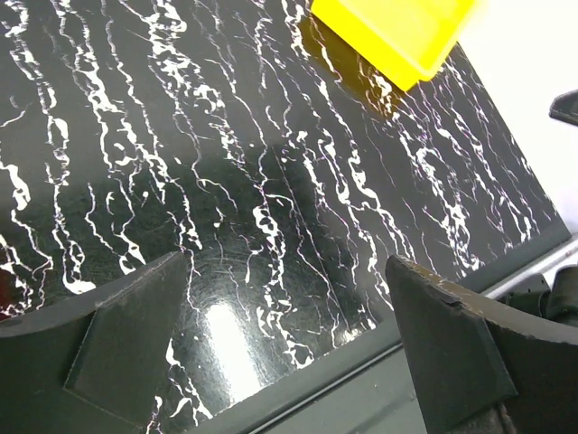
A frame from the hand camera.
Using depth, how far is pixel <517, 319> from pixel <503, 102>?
I get 0.794 metres.
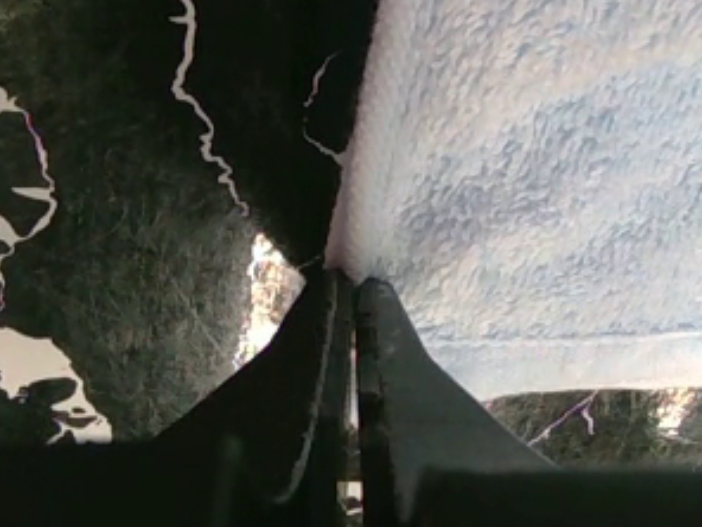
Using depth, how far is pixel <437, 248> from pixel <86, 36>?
I get 0.066 metres.
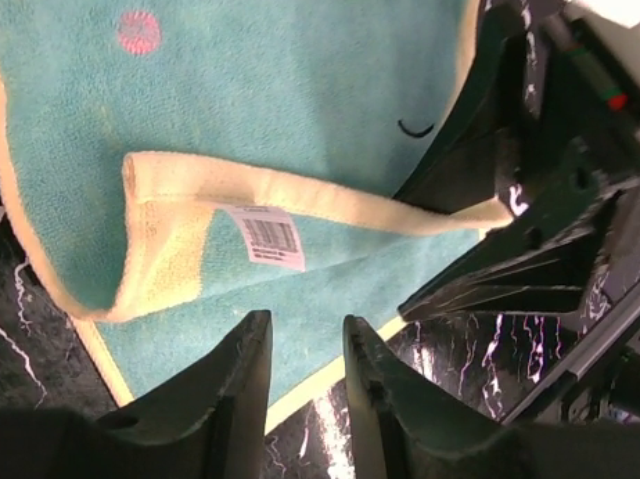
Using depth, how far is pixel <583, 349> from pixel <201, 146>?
I get 0.449 metres.
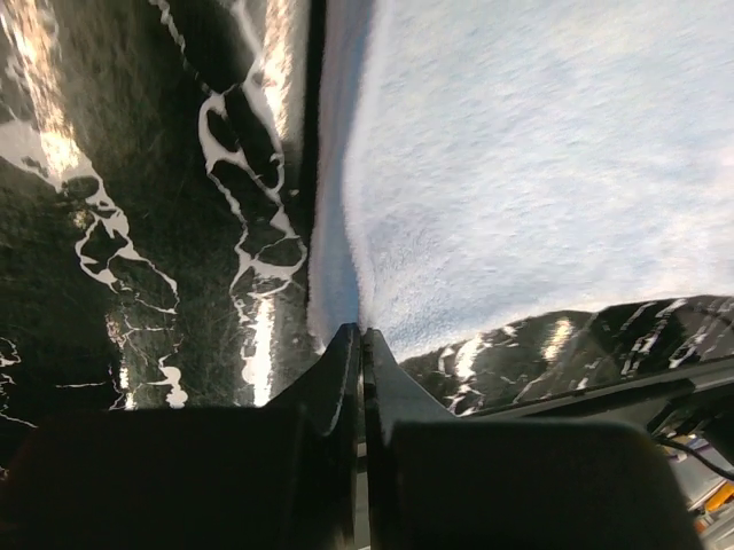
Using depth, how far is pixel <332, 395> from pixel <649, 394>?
I get 0.404 metres.
